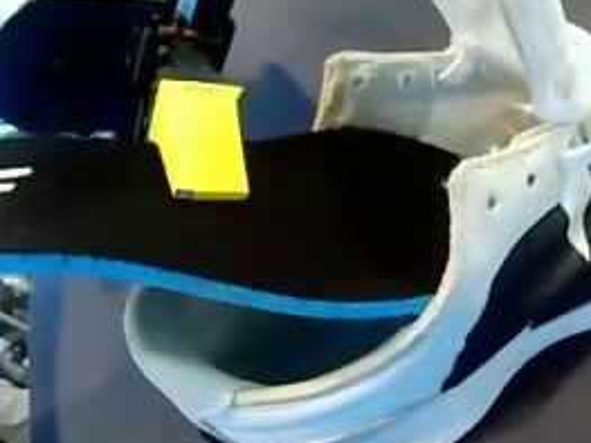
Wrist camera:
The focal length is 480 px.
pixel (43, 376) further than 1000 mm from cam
no
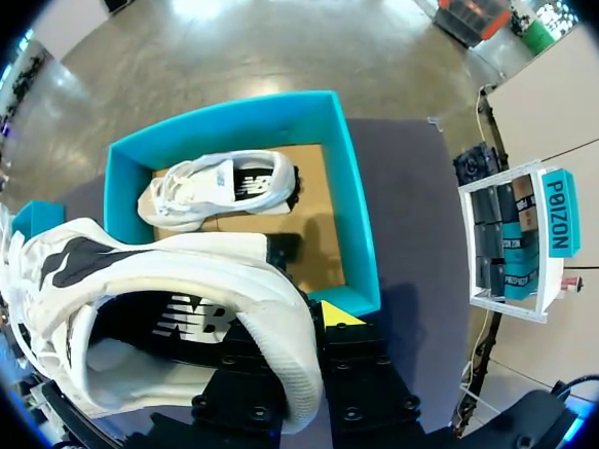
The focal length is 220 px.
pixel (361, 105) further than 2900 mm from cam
no
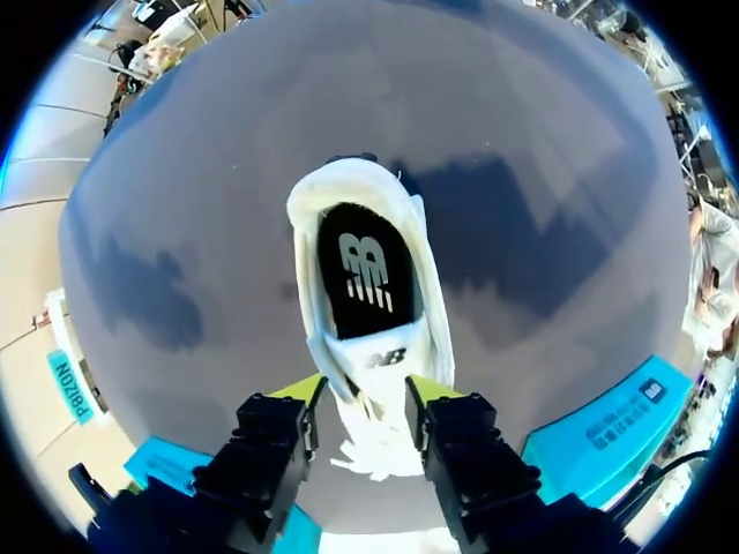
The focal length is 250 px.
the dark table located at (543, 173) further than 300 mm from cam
no
